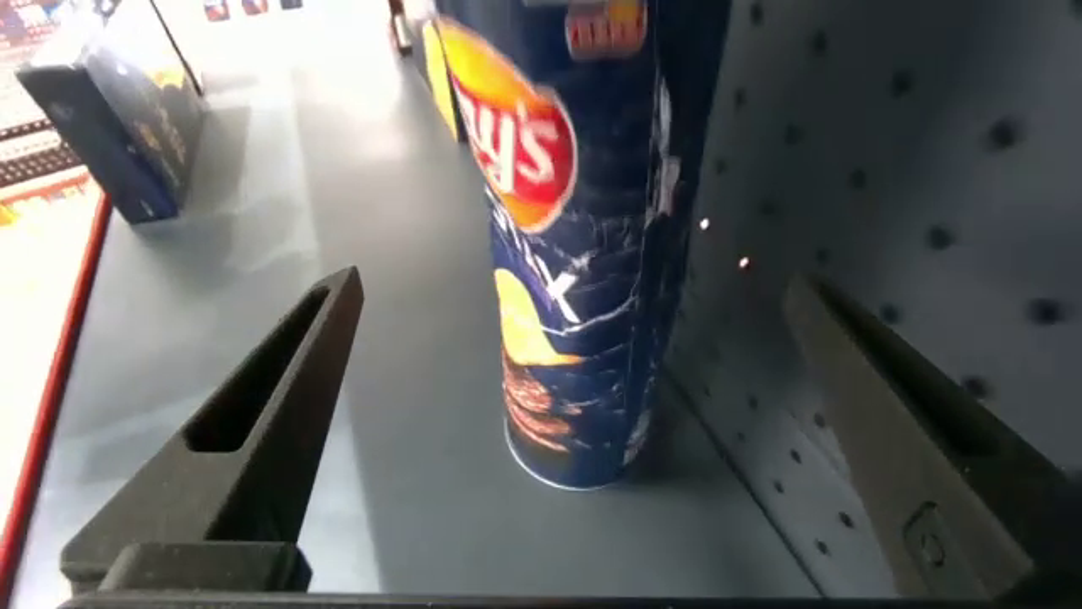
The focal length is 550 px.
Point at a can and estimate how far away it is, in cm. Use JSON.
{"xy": [553, 61], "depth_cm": 10.5}
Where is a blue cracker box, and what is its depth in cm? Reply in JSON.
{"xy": [107, 82], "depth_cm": 33.7}
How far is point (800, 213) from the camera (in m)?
0.168
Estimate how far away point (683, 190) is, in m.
0.137
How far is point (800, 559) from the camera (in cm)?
21.9
